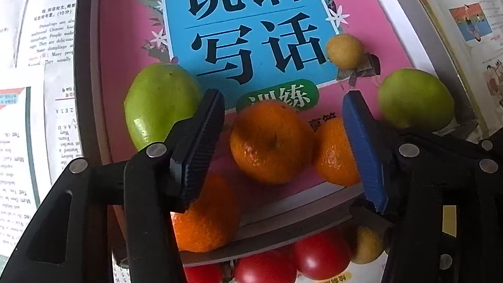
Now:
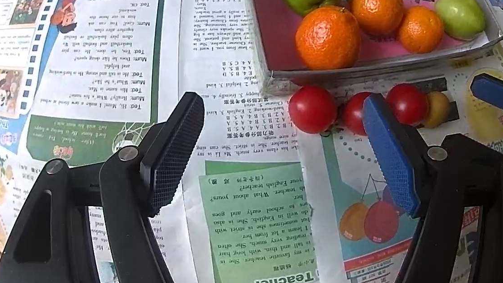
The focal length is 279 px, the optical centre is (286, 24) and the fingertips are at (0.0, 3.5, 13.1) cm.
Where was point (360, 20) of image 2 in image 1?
[243, 169]
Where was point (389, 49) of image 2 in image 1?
[300, 186]
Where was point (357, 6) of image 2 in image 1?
[237, 150]
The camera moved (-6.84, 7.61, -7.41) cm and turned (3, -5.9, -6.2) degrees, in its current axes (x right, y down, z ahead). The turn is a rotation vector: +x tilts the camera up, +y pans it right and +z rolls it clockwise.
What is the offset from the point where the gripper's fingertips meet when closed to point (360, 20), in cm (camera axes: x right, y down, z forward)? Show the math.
Same point in image 1: (243, 169)
Lens distortion: large, but it has little effect on this depth
Corrected for the turn = (243, 169) rotated by (-3, 5.9, 6.2) degrees = (255, 182)
Parallax in y = 182 − 20 = 162 px
Pixels from centre = 182 − 24 = 158 px
Depth = (focal length × move down − pixels from centre × move ahead) ÷ parallax = (279 × 7.61 − 158 × (-7.41)) ÷ 162 = (2123.19 − (-1170.78)) ÷ 162 = 3293.97 ÷ 162 = 20.3 cm
Right of the camera ≈ 5.6 cm
Down from the camera ≈ -0.3 cm
Offset = (right, down, depth) − fingertips = (5.6, -0.3, 20.3) − (0.0, 3.5, 13.1) = (5.6, -3.8, 7.2) cm
Between the fingers? no
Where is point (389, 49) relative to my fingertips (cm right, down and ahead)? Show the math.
Same point in image 1: (300, 186)
Lens distortion: large, but it has little effect on this depth
Corrected for the turn = (300, 186) rotated by (-3, 5.9, 6.2) degrees = (311, 210)
Parallax in y = 210 − 49 = 161 px
Pixels from centre = 210 − 24 = 186 px
Depth = (focal length × move down − pixels from centre × move ahead) ÷ parallax = (279 × 7.61 − 186 × (-7.41)) ÷ 161 = (2123.19 − (-1378.26)) ÷ 161 = 3501.45 ÷ 161 = 21.7 cm
Right of the camera ≈ 8.5 cm
Down from the camera ≈ 2.1 cm
Offset = (right, down, depth) − fingertips = (8.5, 2.1, 21.7) − (0.0, 3.5, 13.1) = (8.5, -1.4, 8.6) cm
Between the fingers? no
